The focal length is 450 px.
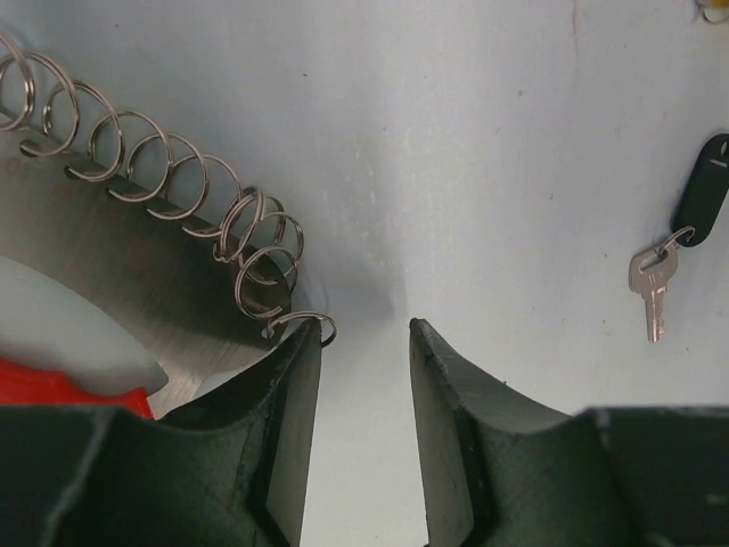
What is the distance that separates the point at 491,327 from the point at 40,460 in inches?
6.52

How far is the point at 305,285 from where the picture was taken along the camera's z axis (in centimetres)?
14.7

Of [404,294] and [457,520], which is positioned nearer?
[457,520]

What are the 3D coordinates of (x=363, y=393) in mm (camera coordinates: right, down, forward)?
(-2, 45, 171)

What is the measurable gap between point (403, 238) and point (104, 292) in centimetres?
9.3

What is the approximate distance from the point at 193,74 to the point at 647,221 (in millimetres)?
183

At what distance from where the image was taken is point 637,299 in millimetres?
203

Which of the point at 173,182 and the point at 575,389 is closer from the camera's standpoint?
the point at 173,182

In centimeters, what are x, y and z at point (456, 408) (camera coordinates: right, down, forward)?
(1.6, 2.3, 7.9)

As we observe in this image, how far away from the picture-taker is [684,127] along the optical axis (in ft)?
0.580

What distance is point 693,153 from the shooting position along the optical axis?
18.3cm

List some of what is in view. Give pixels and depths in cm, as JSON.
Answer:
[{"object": "black-tagged key", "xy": [697, 205], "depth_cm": 19.0}]

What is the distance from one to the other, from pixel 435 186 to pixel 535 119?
0.043 metres

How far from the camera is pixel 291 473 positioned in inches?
3.76

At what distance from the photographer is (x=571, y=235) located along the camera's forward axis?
0.581 feet

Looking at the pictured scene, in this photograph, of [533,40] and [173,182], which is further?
[533,40]

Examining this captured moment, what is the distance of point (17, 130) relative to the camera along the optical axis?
106 mm

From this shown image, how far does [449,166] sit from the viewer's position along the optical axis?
14.9cm
